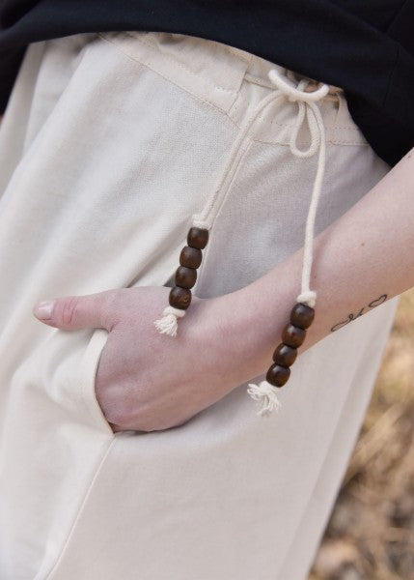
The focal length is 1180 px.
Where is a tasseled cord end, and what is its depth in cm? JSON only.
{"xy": [265, 387], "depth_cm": 71.2}
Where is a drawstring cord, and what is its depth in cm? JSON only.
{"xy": [224, 185], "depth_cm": 73.4}
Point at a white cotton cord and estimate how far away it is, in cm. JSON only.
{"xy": [317, 145], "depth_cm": 73.7}
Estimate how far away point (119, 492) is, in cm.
75.5
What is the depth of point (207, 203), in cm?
72.9
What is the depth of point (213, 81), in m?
0.74
